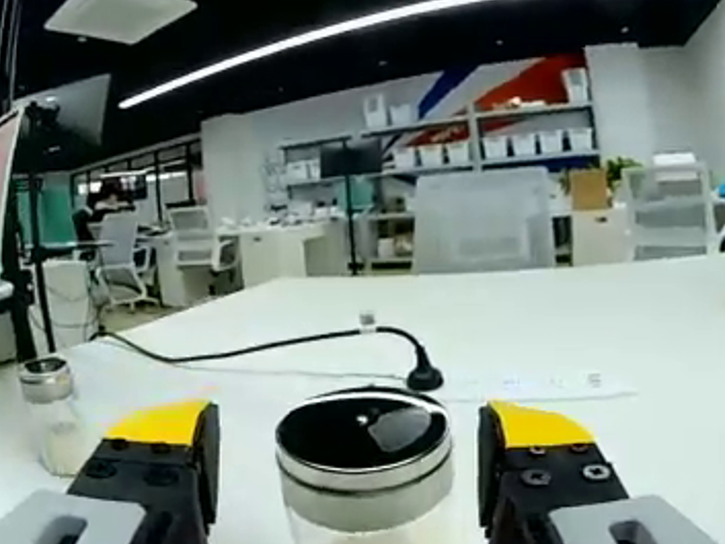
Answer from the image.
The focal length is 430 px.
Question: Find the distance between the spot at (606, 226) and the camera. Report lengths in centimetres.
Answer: About 228.6 centimetres

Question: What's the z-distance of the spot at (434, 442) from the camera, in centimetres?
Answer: About 11.5 centimetres

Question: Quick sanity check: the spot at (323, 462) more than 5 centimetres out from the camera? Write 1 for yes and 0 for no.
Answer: 1

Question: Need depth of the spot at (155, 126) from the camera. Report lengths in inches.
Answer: About 177.3 inches

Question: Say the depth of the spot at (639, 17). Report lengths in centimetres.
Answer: About 351.4 centimetres

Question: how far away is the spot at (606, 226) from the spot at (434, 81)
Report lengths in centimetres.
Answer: About 343.2 centimetres

